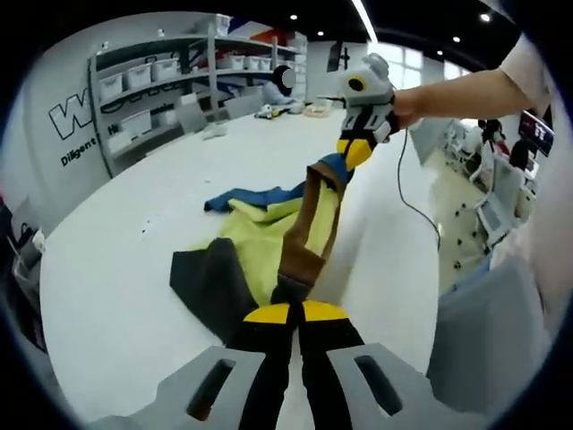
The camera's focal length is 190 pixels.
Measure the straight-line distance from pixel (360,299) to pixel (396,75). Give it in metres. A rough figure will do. About 6.3 metres apart.
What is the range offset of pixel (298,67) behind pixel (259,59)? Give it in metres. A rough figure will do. Close to 1.3 metres.
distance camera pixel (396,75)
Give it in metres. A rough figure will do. Pixel (396,75) sits about 3.8 metres away.
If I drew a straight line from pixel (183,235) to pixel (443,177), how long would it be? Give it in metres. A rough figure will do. Approximately 3.8 metres.
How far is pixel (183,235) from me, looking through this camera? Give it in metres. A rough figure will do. Its depth is about 0.3 metres.
